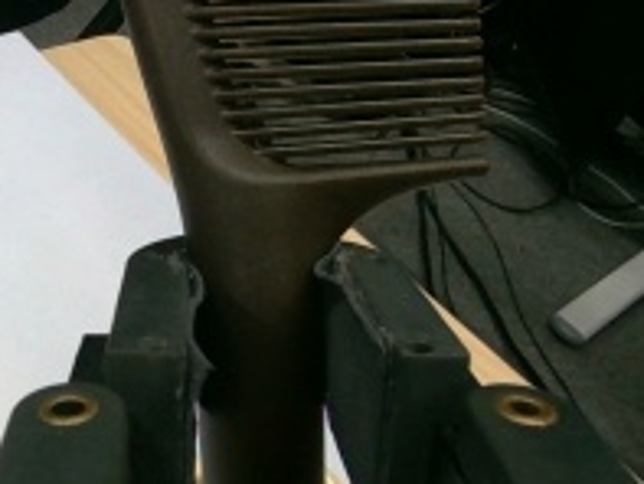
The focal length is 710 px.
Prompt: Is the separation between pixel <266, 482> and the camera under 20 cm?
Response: yep

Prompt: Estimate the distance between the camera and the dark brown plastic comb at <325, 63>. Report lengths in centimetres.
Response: 9.9

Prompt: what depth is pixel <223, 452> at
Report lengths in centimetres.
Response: 10.4

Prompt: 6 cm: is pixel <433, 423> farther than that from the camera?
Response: yep

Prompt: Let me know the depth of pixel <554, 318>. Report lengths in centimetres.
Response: 140.5

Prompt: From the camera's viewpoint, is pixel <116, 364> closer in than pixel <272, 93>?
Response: yep

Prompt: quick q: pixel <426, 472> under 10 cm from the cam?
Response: yep

